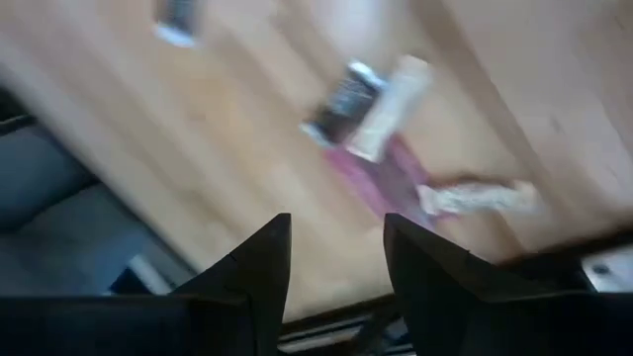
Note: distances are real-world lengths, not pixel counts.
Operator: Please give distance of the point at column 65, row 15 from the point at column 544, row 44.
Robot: 15.4 in
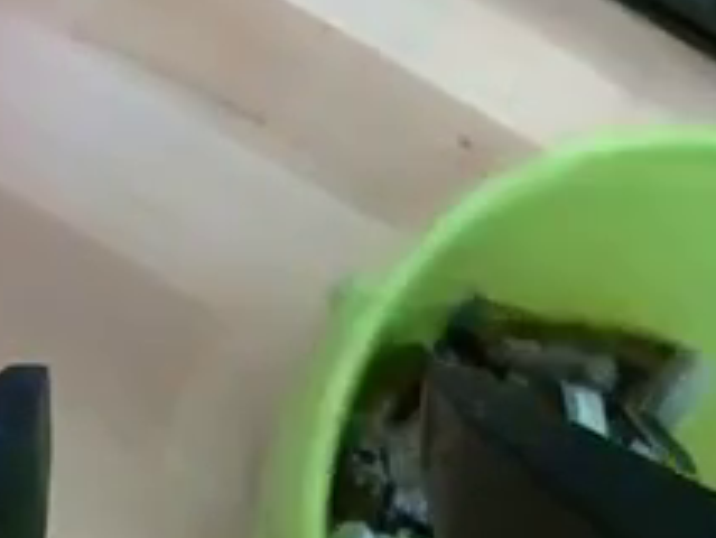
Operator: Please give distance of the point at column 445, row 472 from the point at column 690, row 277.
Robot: 6.7 in
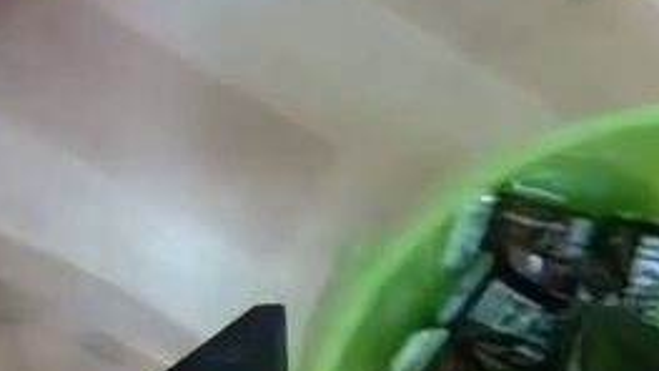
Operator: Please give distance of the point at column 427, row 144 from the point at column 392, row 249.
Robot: 4.6 in
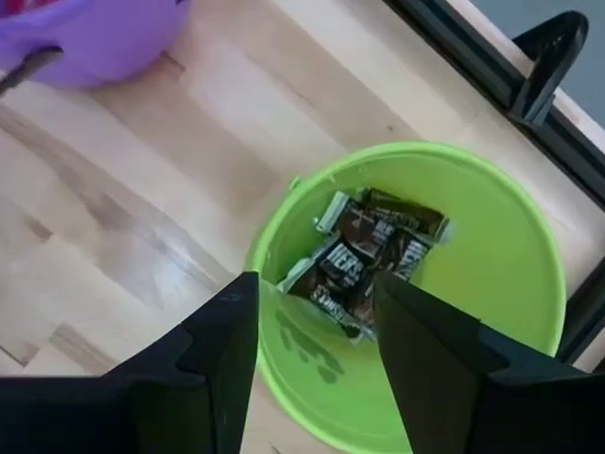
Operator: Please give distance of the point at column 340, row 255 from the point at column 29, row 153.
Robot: 8.8 in
